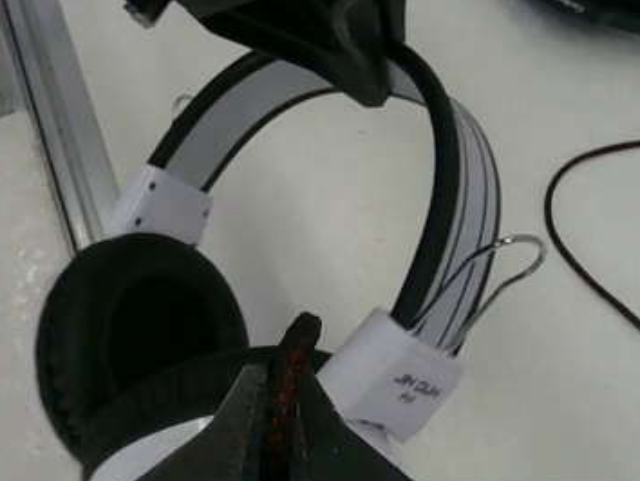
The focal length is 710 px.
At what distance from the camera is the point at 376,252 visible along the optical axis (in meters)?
0.444

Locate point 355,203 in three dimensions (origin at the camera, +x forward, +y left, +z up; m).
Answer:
(0.455, -0.022, 0.023)

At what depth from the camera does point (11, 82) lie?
48.0cm

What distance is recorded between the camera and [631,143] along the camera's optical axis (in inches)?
18.34

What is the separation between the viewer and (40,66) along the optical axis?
490mm

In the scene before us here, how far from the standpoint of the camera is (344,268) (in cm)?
44.0

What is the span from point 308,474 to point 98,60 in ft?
1.510

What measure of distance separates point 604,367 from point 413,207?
14.7 cm

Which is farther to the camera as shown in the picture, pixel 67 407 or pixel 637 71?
pixel 637 71

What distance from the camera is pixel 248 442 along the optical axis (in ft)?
0.320

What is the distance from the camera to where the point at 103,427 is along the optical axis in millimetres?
219

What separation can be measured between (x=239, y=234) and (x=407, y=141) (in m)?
0.125

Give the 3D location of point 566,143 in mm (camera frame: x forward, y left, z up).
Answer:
(468, -158, 62)

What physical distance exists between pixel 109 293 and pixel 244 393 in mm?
153

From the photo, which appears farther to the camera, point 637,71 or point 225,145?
point 637,71

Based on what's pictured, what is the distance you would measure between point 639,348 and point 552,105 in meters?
0.164

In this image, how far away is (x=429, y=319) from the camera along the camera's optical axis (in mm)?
206

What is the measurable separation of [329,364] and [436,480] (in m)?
0.218

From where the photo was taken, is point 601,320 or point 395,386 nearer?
point 395,386

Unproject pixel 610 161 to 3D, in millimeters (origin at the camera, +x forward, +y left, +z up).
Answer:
(464, -184, 50)

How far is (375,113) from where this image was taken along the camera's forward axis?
47.7 cm

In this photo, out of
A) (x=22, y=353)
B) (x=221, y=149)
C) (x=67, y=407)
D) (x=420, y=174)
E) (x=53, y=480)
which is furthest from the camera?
(x=420, y=174)

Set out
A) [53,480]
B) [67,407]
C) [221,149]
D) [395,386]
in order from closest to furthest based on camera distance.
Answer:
[395,386] < [67,407] < [221,149] < [53,480]
